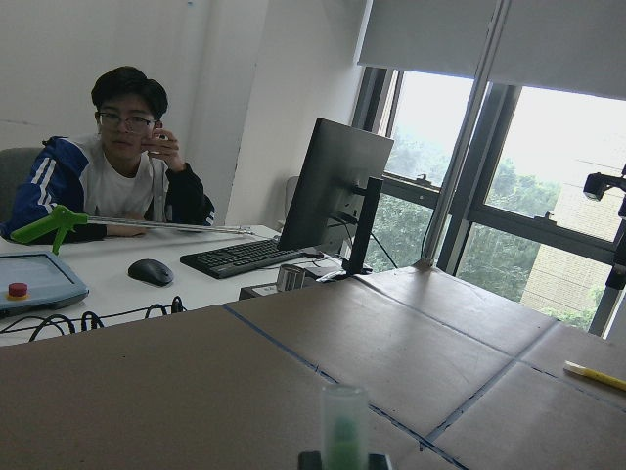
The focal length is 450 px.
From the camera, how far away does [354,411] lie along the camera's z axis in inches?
5.83

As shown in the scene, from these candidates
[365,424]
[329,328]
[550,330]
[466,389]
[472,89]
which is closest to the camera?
[365,424]

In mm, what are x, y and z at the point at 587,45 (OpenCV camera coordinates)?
(1313, -921, 2170)

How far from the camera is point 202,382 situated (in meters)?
0.56

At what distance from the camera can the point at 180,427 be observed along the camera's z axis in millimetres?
476

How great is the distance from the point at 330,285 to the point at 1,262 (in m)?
0.67

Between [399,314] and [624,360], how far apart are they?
520 mm

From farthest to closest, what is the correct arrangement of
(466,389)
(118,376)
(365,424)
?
(466,389) → (118,376) → (365,424)

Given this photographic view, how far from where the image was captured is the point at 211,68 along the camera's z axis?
7.896 ft

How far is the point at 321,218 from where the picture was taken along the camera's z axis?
1160 millimetres

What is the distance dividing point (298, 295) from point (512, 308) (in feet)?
2.01

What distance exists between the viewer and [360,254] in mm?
1259

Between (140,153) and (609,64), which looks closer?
(140,153)

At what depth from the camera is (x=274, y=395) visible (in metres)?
0.57

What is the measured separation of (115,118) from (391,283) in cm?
85.8

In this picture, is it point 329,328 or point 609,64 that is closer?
point 329,328

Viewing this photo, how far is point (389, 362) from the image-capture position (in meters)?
0.73

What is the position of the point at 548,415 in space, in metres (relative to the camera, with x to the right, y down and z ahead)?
(0.352, 0.267, 0.681)

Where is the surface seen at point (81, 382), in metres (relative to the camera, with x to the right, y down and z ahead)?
(-0.259, 0.162, 0.507)

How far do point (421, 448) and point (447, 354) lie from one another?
0.30 meters

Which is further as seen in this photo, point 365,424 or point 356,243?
point 356,243

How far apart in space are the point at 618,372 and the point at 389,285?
1.659 ft

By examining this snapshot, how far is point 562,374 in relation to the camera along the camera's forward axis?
845 mm
